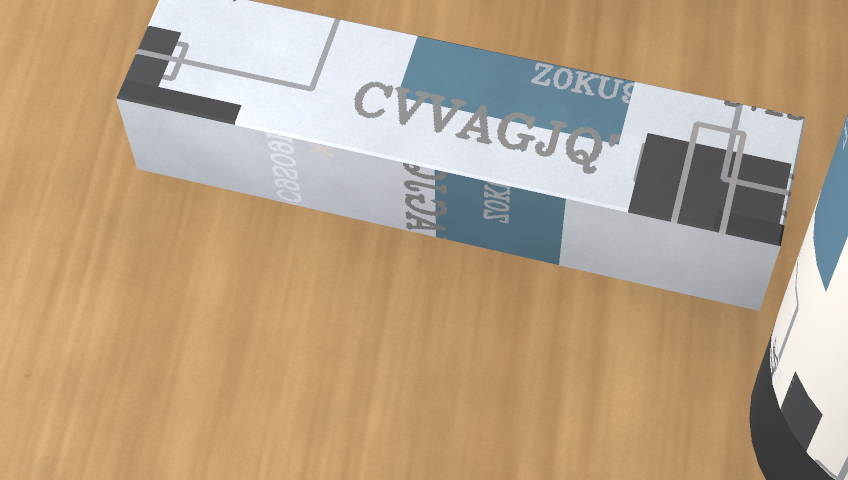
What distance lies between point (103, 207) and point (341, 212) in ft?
0.255

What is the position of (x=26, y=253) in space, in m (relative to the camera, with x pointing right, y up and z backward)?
(-0.127, -0.004, -0.548)

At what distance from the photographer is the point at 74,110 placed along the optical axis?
0.576 metres

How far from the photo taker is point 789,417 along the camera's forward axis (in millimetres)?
468

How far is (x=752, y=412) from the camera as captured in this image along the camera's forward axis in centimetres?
51.0

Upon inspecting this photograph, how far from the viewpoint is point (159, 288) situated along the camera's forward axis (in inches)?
21.30

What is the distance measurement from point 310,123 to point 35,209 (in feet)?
0.333

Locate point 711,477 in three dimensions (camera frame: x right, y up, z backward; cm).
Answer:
(8.5, -7.0, -50.6)

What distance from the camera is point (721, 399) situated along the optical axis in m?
0.519

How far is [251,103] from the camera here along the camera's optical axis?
1.722 ft

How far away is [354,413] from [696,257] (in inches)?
4.45

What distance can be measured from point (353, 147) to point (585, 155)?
2.74 inches

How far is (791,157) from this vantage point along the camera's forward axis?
0.512 metres

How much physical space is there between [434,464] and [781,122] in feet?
0.481

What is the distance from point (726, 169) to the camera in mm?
510

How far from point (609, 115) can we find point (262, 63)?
0.108m

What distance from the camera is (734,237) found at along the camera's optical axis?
0.500 meters

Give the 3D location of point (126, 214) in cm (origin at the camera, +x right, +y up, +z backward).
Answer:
(-9.6, 0.8, -55.5)
